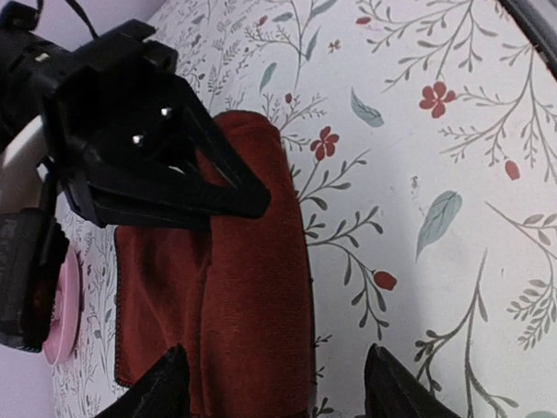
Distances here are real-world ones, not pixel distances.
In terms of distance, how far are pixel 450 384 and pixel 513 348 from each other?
1.08 inches

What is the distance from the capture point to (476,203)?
10.7 centimetres

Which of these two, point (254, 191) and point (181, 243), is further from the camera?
point (181, 243)

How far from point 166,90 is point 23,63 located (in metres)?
0.080

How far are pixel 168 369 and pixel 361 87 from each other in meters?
0.156

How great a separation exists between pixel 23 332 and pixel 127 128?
91 millimetres

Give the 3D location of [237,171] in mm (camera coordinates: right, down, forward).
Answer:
(-19, -17, 143)

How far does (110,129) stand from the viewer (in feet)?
0.380

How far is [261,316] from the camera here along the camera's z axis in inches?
4.62

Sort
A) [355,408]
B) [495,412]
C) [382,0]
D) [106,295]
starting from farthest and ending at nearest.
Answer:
[106,295] > [382,0] > [355,408] > [495,412]

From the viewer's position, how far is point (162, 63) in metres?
0.123

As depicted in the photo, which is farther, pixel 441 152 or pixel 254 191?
pixel 254 191

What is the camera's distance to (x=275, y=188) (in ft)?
0.493

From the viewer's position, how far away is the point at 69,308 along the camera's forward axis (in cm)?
32.1

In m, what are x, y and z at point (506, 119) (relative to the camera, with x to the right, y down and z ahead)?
(0.096, -0.037, 0.104)

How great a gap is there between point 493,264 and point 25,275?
167 mm

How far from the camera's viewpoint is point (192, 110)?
141mm

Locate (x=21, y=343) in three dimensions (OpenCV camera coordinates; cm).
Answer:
(-8.8, 4.7, 7.6)

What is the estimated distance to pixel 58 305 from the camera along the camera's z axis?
0.394m

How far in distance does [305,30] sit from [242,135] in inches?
4.18

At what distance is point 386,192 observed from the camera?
0.441 ft

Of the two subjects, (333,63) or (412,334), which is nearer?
(412,334)

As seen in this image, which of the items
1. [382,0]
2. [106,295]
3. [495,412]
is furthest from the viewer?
[106,295]
